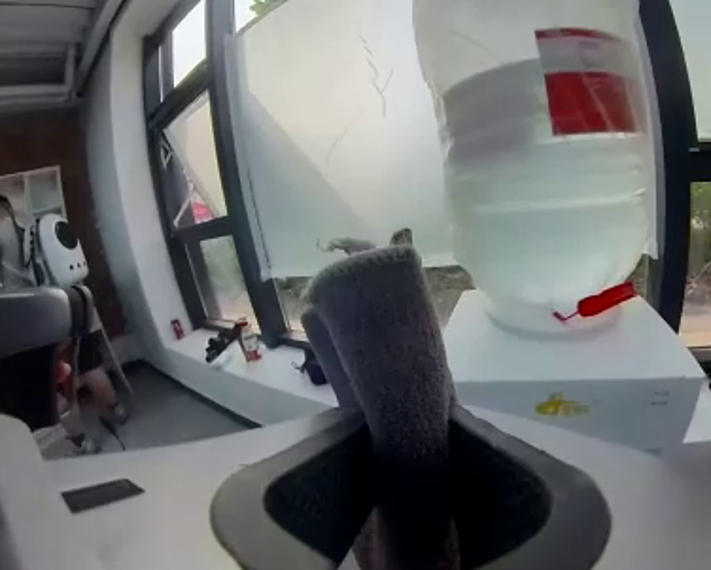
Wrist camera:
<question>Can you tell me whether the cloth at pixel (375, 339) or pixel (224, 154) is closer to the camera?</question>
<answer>the cloth at pixel (375, 339)</answer>
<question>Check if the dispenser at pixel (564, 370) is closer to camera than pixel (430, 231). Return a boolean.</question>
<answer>true</answer>
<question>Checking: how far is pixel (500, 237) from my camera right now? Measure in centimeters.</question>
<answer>about 26.4 centimeters</answer>
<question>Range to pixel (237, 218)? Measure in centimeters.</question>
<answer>about 140.4 centimeters</answer>
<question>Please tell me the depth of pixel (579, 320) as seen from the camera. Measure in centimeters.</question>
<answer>about 26.7 centimeters</answer>
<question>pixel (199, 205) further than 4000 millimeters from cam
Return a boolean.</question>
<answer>false</answer>
